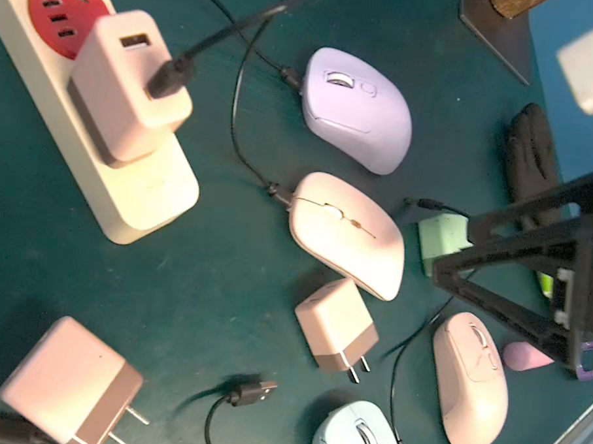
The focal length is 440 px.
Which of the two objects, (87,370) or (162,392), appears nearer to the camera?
(87,370)

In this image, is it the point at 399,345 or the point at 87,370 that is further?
the point at 399,345

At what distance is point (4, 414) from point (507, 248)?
0.253 meters

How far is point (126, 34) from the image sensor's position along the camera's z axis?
16.2 centimetres

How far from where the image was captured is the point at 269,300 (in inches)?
10.59

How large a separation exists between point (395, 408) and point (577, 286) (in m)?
0.164

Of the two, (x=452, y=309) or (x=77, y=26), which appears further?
(x=452, y=309)

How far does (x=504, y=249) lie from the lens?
0.245 metres

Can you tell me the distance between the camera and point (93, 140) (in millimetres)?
186

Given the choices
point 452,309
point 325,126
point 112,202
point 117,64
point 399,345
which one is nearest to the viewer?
point 117,64

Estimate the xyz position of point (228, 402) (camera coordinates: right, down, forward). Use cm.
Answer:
(-3.9, 9.6, 23.6)

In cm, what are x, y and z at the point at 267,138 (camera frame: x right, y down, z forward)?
(-2.1, -4.9, 29.5)

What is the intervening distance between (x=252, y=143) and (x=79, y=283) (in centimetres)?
13.6

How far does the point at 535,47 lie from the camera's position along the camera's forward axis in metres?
0.653

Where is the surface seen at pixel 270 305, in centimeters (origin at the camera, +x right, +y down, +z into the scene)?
(-1.8, 5.0, 26.9)

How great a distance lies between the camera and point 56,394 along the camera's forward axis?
15.9 centimetres

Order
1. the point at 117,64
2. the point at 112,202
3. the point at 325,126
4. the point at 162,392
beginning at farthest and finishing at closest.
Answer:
the point at 325,126
the point at 162,392
the point at 112,202
the point at 117,64

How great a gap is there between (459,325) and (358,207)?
13.5cm

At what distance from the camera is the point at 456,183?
43.8 centimetres

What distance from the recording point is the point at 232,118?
0.279 m

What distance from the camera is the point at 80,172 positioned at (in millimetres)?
201

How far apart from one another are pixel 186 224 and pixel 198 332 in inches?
2.23

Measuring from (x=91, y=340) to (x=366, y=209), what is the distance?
0.200m
